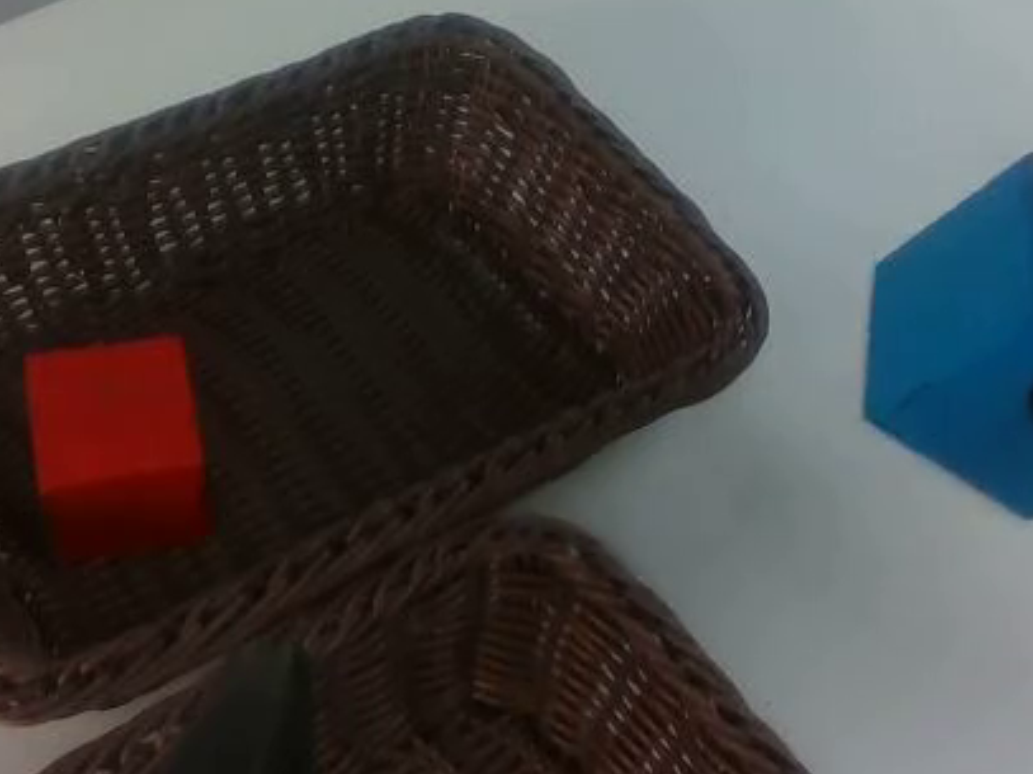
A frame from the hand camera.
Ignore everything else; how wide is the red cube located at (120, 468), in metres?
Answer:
0.050 m.
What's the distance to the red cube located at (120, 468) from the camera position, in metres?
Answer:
0.464 m.
